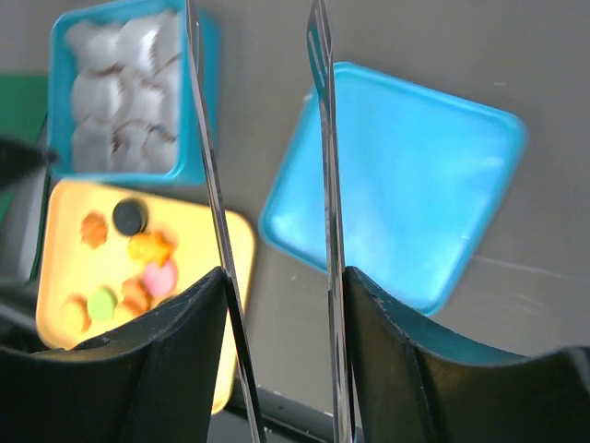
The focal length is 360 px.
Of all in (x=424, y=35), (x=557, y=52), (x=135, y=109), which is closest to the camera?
(x=557, y=52)

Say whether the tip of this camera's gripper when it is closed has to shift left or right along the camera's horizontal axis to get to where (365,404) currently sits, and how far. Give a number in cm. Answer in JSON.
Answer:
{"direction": "right", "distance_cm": 2.5}

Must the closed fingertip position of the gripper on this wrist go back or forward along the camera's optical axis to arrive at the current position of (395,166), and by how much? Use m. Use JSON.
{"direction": "forward", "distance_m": 0.176}

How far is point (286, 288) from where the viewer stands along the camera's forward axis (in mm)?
365

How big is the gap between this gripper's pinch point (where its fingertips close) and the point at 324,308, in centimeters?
21.3

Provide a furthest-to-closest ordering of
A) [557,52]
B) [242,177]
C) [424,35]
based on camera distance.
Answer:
[242,177] → [424,35] → [557,52]

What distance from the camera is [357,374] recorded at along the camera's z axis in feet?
0.392

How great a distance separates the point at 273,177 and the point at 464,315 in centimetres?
21.8

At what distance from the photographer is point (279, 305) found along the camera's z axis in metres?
0.368

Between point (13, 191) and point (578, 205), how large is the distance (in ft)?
2.137

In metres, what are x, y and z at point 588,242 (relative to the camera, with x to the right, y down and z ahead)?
(0.226, 0.014, 0.274)

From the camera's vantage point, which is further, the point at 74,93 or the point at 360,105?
the point at 74,93

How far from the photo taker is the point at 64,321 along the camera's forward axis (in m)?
0.468

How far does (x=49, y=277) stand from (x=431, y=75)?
523mm

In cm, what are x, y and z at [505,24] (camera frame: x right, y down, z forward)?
(17.3, -16.4, 29.3)

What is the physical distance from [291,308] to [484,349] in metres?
0.301

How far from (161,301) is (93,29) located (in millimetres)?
325

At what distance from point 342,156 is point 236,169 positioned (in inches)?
4.56

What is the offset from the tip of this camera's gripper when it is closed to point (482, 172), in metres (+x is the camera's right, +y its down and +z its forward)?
(0.160, -0.064, 0.150)

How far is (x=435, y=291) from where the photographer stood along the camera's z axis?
312mm

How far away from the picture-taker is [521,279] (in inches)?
11.45

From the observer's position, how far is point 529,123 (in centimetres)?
28.8

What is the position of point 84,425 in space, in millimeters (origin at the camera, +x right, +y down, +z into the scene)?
(-30, 29, 51)

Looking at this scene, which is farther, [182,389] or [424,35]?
[424,35]

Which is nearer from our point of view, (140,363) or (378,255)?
(140,363)

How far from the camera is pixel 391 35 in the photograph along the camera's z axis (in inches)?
12.85

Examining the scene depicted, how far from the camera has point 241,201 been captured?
38.3 cm
